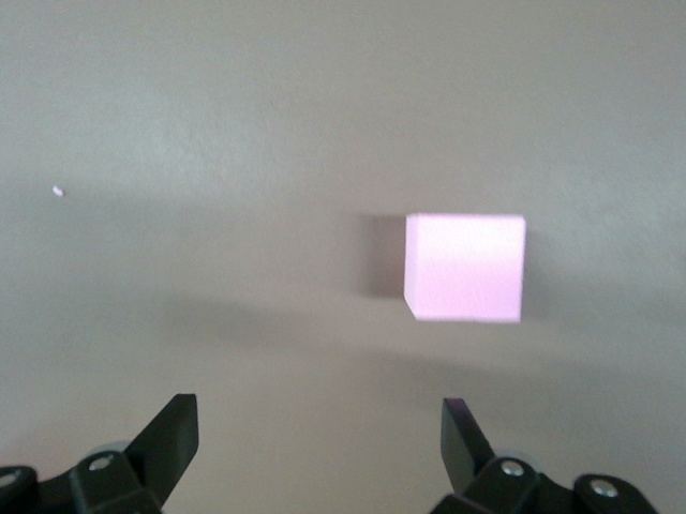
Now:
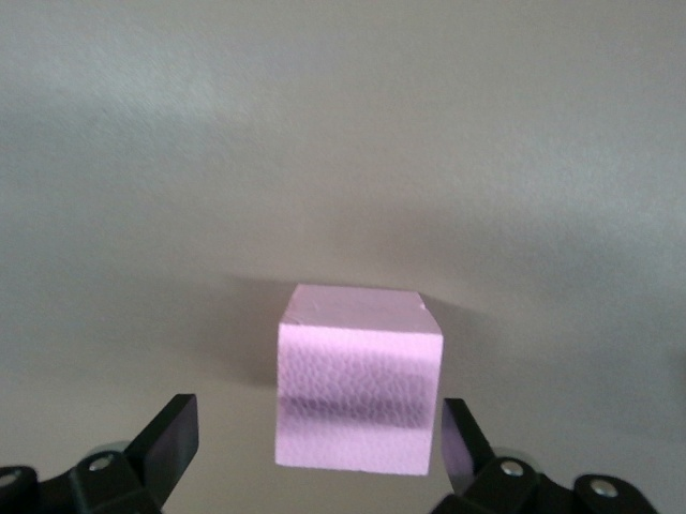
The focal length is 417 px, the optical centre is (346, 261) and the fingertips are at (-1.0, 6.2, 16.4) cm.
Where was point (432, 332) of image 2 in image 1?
[518, 216]
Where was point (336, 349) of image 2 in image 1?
[451, 237]
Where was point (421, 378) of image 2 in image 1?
[510, 259]
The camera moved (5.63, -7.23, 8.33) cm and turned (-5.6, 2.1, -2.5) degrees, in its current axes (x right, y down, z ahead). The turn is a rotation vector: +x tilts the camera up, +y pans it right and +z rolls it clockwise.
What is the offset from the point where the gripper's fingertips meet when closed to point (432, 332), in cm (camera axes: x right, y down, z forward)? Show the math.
Same point in image 1: (518, 216)
Lens distortion: small
With the camera's turn undone = (518, 216) rotated by (5.6, -2.1, 2.5) degrees = (505, 182)
Parallax in y = 182 - 332 = -150 px
Pixels from centre = 182 - 261 = -79 px
Depth = (focal length * move down - pixels from centre * move ahead) / parallax = (417 * (-7.23) - (-79) * 8.33) / (-150) = (-3014.91 - (-658.07)) / (-150) = -2356.84 / (-150) = 15.7 cm
Right of the camera = (x - centre x) * depth / focal length = (432 - 346) * 15.7 / 417 = 3.2 cm
Down from the camera = (y - centre y) * depth / focal length = (332 - 261) * 15.7 / 417 = 2.7 cm
Offset = (right, down, depth) - fingertips = (3.2, 2.7, 15.7) - (-1.0, 6.2, 16.4) = (4.2, -3.5, -0.7) cm
Is that point where the fingertips would close? no
